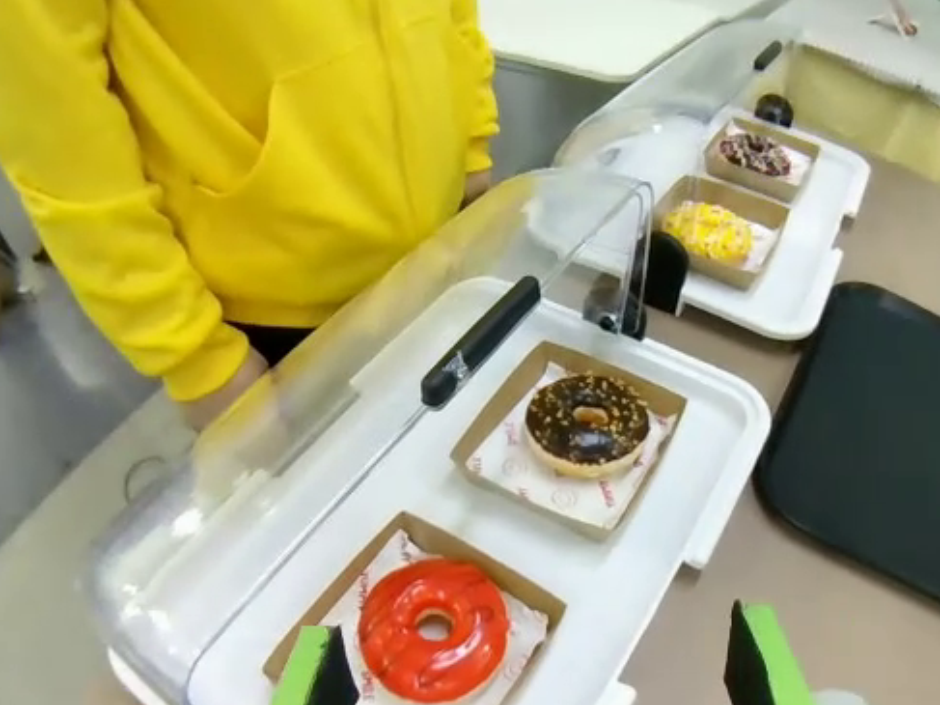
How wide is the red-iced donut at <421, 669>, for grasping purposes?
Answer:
About 87 millimetres, judging by the image.
